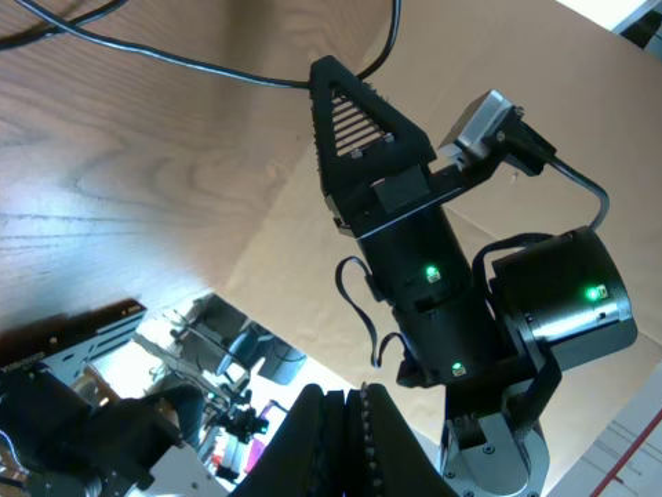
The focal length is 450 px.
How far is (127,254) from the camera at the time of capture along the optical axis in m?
0.50

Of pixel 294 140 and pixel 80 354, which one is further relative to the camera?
pixel 294 140

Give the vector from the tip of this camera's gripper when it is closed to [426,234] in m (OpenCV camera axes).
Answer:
(0.051, -0.042, 0.152)

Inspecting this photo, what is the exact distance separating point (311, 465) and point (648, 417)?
3.46m

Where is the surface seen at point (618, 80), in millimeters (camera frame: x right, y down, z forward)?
(505, -295, 766)

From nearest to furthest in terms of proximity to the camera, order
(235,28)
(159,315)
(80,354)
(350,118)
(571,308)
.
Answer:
(571,308) → (350,118) → (235,28) → (80,354) → (159,315)

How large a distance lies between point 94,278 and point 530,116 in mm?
745

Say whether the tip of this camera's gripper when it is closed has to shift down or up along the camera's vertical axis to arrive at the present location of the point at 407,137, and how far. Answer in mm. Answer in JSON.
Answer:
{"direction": "up", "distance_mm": 96}

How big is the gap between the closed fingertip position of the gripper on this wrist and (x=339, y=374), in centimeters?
87.9

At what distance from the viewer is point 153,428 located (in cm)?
39.5

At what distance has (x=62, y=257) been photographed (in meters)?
0.40

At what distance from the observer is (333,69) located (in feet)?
0.85

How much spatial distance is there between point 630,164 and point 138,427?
0.86 metres

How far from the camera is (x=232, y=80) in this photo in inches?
18.62

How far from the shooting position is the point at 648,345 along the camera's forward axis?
79.7cm

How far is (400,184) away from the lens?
24.2cm

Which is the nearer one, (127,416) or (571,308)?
(571,308)

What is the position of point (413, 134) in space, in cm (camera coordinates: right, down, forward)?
(4.6, -6.4, 25.0)

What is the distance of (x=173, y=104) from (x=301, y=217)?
20.68 inches

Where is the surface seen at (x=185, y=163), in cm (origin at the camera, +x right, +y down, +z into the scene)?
(-15.9, -9.3, 49.3)

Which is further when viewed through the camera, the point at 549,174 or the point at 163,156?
the point at 549,174

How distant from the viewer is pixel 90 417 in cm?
39.4

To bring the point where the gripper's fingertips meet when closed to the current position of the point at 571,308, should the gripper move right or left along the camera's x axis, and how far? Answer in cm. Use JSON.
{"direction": "right", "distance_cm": 12.5}

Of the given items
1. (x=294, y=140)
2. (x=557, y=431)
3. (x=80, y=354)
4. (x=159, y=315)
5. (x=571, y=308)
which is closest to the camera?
(x=571, y=308)

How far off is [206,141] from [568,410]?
2.642ft

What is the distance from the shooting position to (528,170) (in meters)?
0.28

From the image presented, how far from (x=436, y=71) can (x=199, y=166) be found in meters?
0.52
